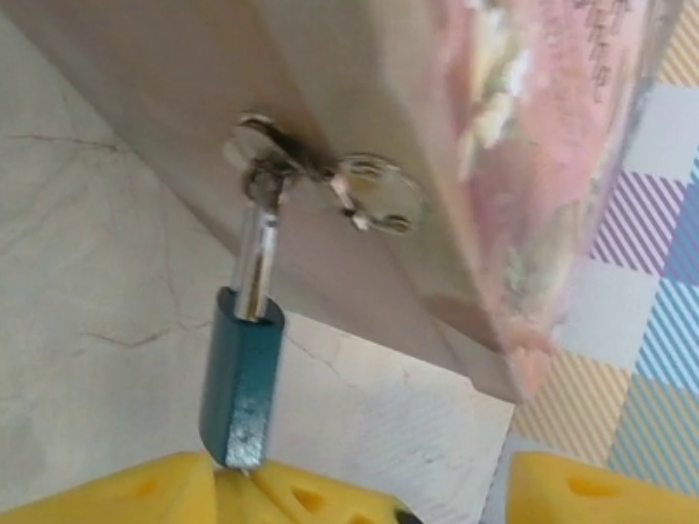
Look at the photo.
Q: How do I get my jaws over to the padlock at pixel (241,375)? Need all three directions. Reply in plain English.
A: The padlock at pixel (241,375) is 19 millimetres left, 4 millimetres up and 19 millimetres forward.
